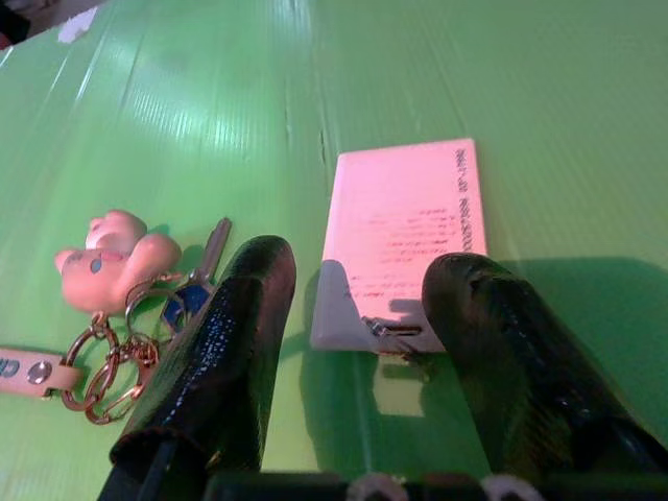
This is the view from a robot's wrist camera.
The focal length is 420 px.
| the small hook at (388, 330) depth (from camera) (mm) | 112 |
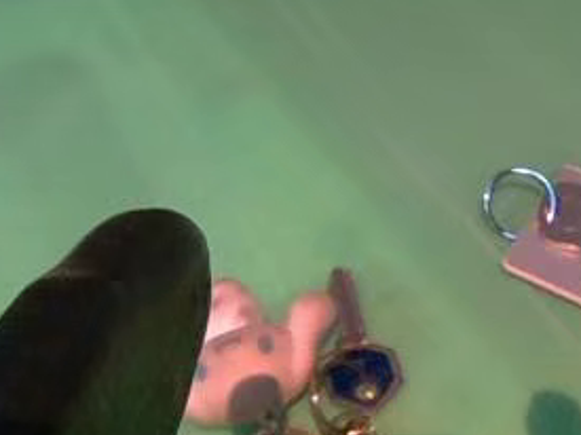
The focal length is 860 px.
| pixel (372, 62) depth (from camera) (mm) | 330 |
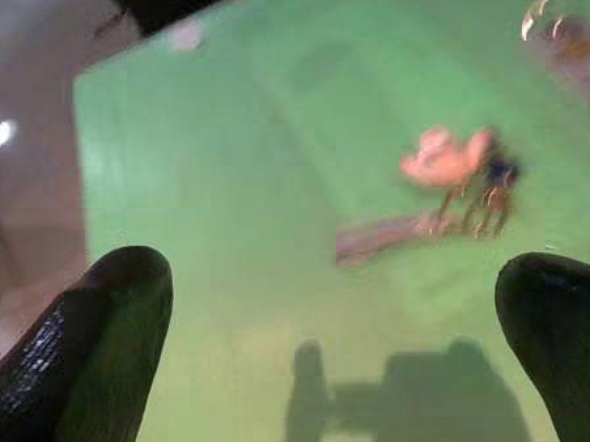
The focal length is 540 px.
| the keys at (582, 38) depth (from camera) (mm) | 361 |
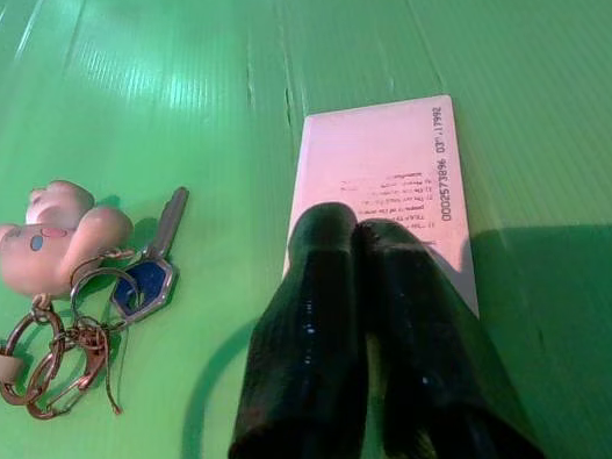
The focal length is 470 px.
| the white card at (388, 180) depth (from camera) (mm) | 133 |
